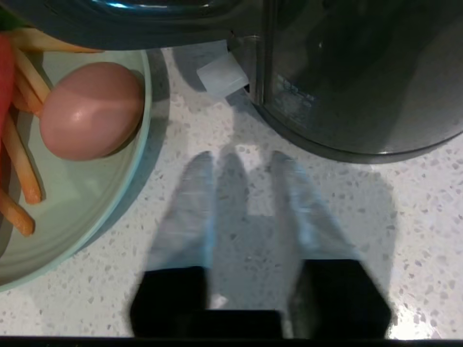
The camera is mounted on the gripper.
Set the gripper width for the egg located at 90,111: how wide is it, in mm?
I'd put it at 54 mm.
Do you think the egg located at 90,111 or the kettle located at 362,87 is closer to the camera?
The kettle is the nearer one.
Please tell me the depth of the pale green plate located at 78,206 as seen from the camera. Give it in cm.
18.6 cm, roughly.
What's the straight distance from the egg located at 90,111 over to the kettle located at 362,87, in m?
It comes to 0.126 m.
